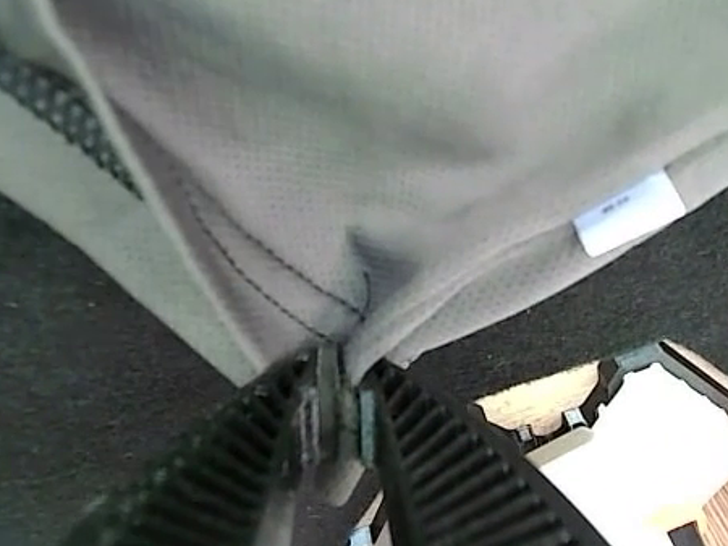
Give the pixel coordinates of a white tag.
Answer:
[628, 211]

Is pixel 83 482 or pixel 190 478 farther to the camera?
pixel 83 482

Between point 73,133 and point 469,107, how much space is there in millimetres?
66

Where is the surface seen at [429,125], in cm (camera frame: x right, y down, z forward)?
(1.2, -2.6, 12.9)

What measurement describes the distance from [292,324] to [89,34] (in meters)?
0.059

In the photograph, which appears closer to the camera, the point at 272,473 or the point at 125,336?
the point at 272,473

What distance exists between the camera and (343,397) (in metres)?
0.135

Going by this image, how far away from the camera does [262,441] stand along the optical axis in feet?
0.357

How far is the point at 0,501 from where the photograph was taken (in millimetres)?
182

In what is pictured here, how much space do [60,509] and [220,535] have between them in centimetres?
11.3

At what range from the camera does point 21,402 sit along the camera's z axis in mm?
163

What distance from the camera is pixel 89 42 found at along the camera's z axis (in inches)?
4.49

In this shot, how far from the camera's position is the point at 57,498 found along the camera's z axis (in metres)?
0.183

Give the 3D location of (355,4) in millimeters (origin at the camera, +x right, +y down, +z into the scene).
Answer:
(-1, -42, 114)

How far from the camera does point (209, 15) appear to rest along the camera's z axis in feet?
0.366

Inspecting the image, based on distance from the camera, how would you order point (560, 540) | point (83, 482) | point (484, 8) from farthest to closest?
point (83, 482) → point (484, 8) → point (560, 540)

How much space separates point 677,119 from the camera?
134 millimetres

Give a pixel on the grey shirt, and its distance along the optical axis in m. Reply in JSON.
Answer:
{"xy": [444, 91], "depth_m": 0.127}

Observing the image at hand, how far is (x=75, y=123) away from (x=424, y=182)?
0.192 ft
